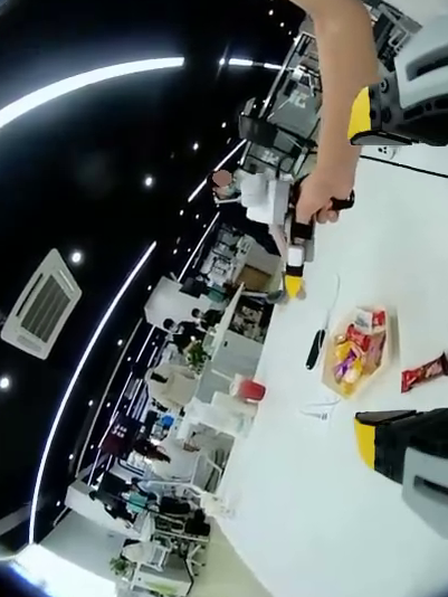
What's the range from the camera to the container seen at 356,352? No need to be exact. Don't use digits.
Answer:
Forty-three centimetres
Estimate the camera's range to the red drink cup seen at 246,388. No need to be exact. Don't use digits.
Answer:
Eighty-five centimetres
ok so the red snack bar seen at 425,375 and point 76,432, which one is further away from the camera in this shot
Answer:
Point 76,432
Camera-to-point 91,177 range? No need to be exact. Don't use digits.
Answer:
Two hundred twenty-four centimetres
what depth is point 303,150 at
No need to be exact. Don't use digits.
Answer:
One hundred seventy-nine centimetres
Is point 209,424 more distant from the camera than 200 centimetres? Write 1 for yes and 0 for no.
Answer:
0
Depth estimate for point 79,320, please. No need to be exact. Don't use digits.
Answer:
Three hundred twenty-five centimetres
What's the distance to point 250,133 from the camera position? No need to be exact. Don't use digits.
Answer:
One hundred eighty-five centimetres
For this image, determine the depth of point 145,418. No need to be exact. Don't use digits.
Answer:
Five hundred eighty-four centimetres
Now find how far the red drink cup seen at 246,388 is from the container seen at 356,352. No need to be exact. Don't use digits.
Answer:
Fifty-two centimetres
